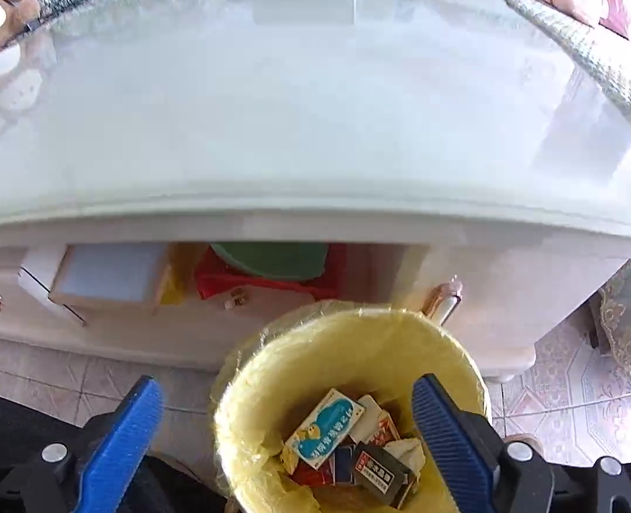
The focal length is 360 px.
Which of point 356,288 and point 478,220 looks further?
point 356,288

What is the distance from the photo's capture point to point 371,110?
0.776 feet

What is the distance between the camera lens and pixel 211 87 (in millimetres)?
262

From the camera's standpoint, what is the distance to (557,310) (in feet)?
1.27

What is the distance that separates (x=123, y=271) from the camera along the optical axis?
455mm

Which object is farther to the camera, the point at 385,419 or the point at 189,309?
the point at 189,309

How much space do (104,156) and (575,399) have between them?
2.711 feet

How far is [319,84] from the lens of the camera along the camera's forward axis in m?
0.26

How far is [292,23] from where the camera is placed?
34.9cm

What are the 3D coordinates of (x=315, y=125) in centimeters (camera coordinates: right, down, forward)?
(0.1, -8.6, 22.5)

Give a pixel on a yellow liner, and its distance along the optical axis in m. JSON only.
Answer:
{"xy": [279, 508], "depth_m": 0.275}

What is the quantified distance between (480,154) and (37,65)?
0.64 metres

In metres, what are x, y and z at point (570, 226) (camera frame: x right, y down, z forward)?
(0.164, -0.022, 0.187)

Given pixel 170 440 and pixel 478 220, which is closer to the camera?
pixel 478 220

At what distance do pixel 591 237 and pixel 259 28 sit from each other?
0.38m

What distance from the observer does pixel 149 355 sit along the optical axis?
20.32 inches

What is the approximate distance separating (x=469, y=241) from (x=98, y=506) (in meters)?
0.22

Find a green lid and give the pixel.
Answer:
(270, 257)

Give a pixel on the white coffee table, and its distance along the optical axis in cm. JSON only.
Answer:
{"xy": [267, 123], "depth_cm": 22.8}

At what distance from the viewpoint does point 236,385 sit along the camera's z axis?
301 mm
